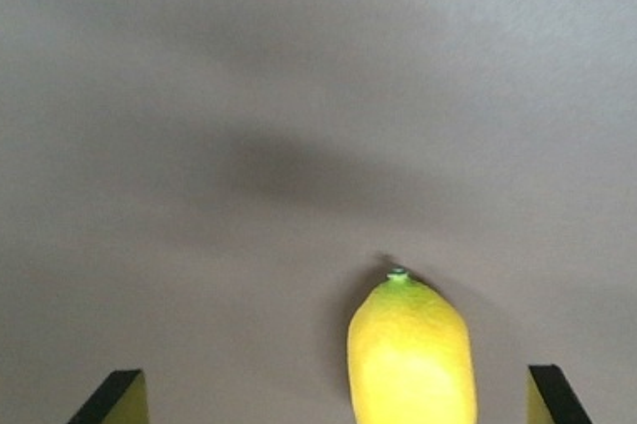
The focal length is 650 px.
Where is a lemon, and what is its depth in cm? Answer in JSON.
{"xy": [414, 373], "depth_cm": 26.9}
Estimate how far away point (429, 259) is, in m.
0.317
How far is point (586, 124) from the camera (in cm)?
29.9
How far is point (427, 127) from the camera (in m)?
0.303
